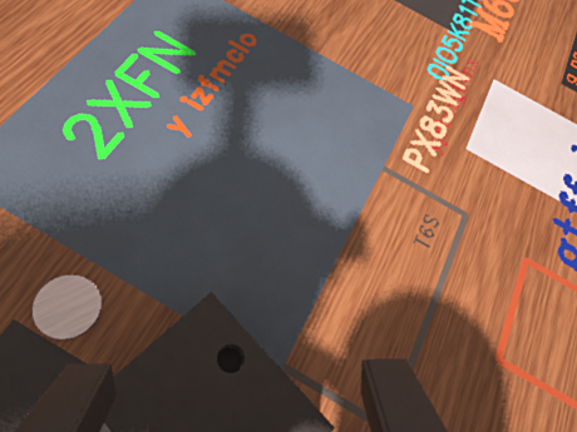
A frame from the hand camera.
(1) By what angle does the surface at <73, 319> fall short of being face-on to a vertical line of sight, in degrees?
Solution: 0°.
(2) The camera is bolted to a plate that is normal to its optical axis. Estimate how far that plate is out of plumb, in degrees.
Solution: 64°.
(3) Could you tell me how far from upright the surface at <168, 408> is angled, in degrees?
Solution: 90°.
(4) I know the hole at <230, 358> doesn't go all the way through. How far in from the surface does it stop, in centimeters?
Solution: 1.0 cm.
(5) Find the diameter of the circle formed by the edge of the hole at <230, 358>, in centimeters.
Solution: 1.0 cm.
